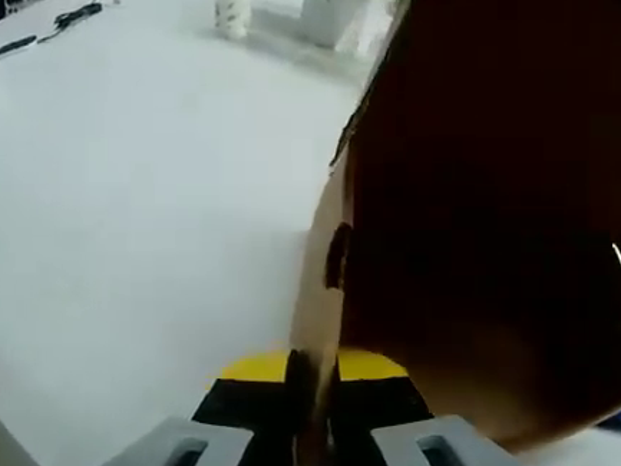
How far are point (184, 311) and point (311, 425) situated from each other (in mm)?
114

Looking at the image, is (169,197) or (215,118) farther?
(215,118)

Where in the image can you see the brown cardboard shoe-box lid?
[521,172]

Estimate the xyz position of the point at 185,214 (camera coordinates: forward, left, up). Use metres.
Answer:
(0.204, 0.089, 0.013)

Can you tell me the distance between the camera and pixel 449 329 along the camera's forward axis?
7.22 inches

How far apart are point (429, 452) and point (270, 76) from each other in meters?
0.389

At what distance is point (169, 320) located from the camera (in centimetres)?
16.1

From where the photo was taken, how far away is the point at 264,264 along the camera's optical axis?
0.198m

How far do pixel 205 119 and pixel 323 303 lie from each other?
9.32 inches

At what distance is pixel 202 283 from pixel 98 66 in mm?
357

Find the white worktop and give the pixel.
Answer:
(119, 201)

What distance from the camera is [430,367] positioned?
0.167 meters

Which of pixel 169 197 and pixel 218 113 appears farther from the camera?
pixel 218 113

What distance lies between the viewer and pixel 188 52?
0.348 m

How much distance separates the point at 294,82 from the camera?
0.347 metres

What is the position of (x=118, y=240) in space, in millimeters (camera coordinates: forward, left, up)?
(179, 132, -6)

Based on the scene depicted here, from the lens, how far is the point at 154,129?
9.68 inches

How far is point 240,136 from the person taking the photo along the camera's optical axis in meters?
0.265

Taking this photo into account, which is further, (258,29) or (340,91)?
(258,29)
